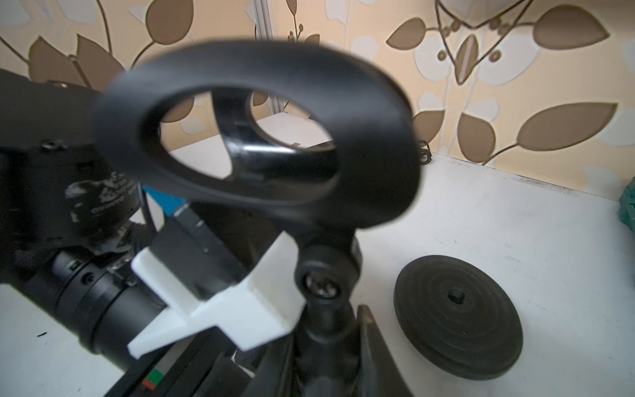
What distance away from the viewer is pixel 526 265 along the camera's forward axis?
26.4 cm

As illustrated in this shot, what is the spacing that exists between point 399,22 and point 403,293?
48.5 cm

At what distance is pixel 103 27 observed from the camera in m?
0.479

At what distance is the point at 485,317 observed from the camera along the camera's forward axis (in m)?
0.207

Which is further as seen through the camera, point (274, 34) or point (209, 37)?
point (274, 34)

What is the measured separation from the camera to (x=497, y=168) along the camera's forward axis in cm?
45.5

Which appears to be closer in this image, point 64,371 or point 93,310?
point 93,310

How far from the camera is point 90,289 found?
120 millimetres

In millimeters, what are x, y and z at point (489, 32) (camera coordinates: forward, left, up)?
(377, -283, 257)

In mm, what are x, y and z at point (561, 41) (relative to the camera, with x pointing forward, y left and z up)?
(335, -361, 216)

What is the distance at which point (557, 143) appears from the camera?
385mm

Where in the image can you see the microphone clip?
(378, 154)

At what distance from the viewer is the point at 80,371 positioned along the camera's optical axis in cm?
20.7

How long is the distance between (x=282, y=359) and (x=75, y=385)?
0.901 ft

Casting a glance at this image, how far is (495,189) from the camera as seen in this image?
384 millimetres

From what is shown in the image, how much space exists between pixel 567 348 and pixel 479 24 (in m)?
0.443

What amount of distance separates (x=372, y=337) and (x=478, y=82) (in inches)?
20.06

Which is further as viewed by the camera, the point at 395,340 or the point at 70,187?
the point at 395,340
